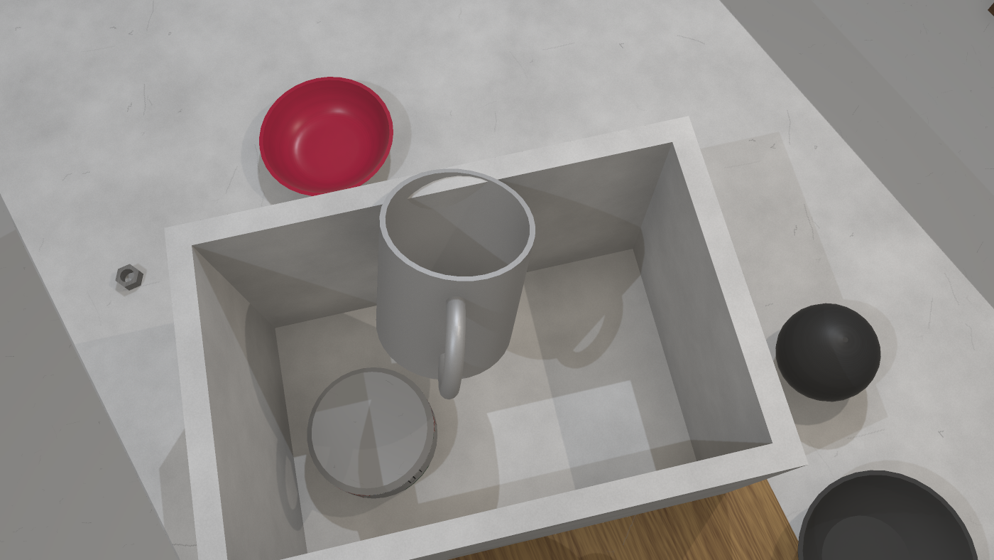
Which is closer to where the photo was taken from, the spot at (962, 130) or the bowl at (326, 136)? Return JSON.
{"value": "bowl at (326, 136)"}
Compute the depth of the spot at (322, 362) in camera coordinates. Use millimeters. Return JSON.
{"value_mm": 604}
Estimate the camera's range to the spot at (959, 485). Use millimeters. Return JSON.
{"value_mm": 570}
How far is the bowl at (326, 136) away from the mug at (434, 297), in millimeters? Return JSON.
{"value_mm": 289}
